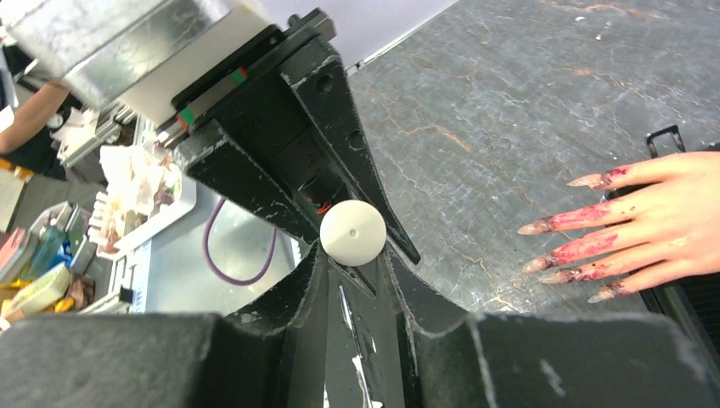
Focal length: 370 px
**Question:** Tell me which of the spot at (149, 195) and the spot at (34, 324) sits nearer to the lens.
(A) the spot at (34, 324)
(B) the spot at (149, 195)
**Answer:** (A) the spot at (34, 324)

**Question:** Tell me which of the spot at (190, 70) and the spot at (270, 314) sits nearer to the lens.
(A) the spot at (190, 70)
(B) the spot at (270, 314)
**Answer:** (B) the spot at (270, 314)

**Question:** Tell me which of the spot at (123, 64) and the spot at (572, 155) sits nearer to the lens.
(A) the spot at (572, 155)
(B) the spot at (123, 64)
**Answer:** (B) the spot at (123, 64)

**Question:** How far is the spot at (423, 312) from me, looking through this camera?
(A) 7.7 cm
(B) 30.6 cm
(C) 3.8 cm
(D) 15.3 cm
**Answer:** (A) 7.7 cm

**Question:** Give an estimate of the distance between the spot at (34, 324) and the spot at (572, 155).
(A) 33.2 cm
(B) 48.3 cm
**Answer:** (B) 48.3 cm

**Question:** what is distance between the spot at (423, 312) and the spot at (270, 314)
(A) 6.6 cm
(B) 3.2 cm
**Answer:** (B) 3.2 cm

